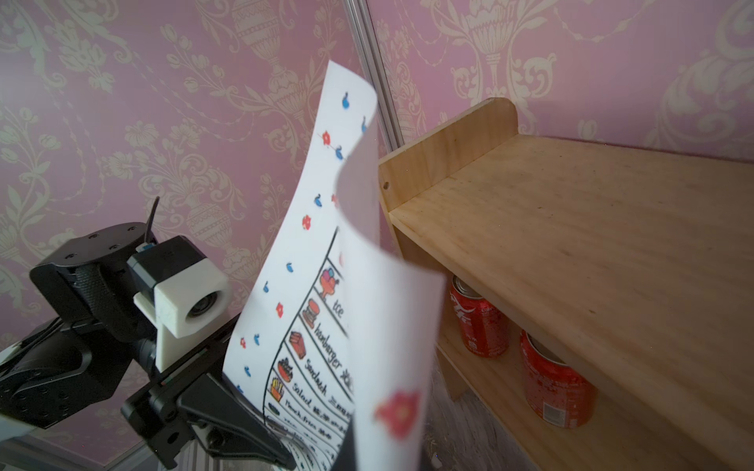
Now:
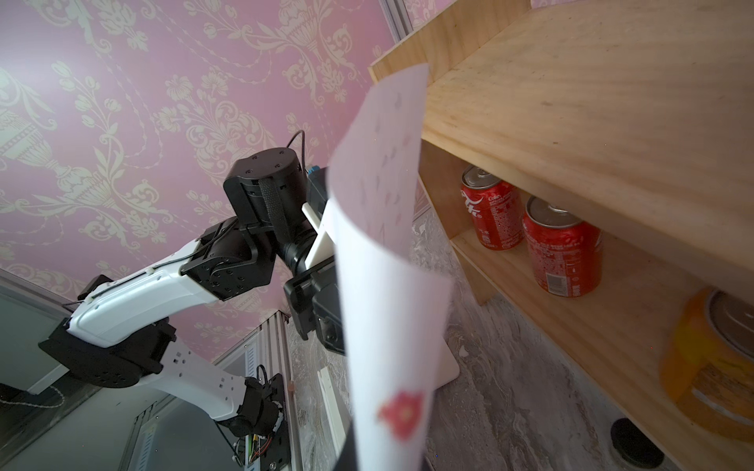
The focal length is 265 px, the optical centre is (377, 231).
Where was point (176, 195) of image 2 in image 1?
hidden
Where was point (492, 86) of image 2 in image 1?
[498, 212]
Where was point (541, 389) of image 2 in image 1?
out of view
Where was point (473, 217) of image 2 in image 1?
[461, 322]
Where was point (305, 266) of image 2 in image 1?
moved
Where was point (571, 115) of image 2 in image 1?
[599, 277]
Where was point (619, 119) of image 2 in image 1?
[656, 299]
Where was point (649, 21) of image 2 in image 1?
[642, 184]
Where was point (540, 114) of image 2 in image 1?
[561, 264]
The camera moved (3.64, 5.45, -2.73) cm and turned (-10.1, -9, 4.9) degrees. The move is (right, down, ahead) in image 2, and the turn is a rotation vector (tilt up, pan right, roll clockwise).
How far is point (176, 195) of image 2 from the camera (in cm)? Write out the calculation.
Match in image 1: hidden, so can't triangulate
Depth ~ 63.0 cm
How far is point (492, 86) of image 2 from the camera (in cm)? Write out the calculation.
Match in image 1: (498, 212)
Lens distortion: small, but non-square pixels can throw off triangulation
Depth ~ 23.5 cm
